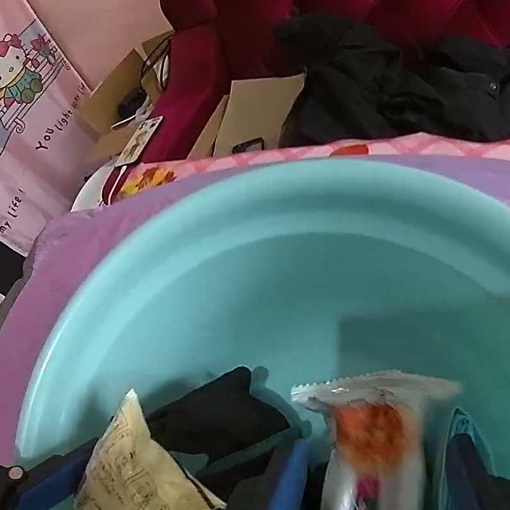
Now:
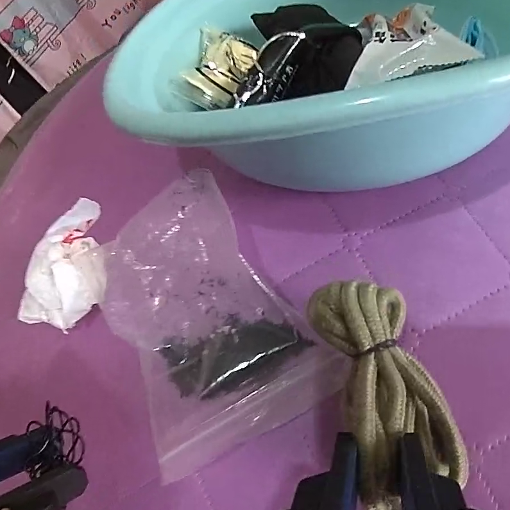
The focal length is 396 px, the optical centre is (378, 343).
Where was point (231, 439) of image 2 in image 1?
out of view
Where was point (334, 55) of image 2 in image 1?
out of view
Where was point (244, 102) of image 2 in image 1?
out of view
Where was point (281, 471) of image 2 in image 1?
out of view
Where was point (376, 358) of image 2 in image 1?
out of view
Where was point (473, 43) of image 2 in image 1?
hidden
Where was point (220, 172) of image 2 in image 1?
out of view
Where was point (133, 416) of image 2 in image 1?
out of view
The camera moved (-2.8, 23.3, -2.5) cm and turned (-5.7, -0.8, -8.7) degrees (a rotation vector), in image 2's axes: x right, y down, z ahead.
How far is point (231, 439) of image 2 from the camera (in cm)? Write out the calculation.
Match in image 1: out of view, so can't triangulate
Depth ≈ 17.5 cm
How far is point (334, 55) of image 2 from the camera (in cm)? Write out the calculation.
Match in image 1: out of view, so can't triangulate
Depth ≈ 19.2 cm
